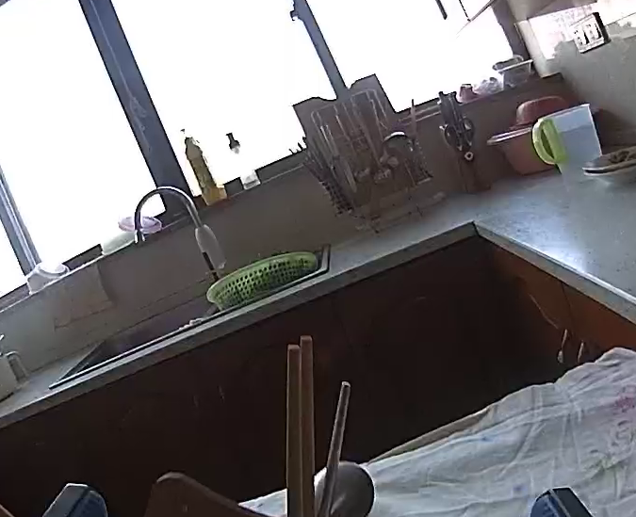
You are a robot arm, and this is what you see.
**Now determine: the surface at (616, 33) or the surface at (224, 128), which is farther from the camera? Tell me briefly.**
The surface at (224, 128) is the farther one.

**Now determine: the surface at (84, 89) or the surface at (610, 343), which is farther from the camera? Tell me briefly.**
The surface at (84, 89) is the farther one.

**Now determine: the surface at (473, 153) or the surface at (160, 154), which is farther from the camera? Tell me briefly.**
The surface at (160, 154) is the farther one.

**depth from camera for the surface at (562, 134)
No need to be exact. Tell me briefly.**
1.1 meters, roughly.

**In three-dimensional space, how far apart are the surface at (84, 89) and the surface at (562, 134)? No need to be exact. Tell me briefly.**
Roughly 1.5 meters in a straight line.

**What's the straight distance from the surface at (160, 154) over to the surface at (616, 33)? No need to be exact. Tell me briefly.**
Looks like 1.4 meters.

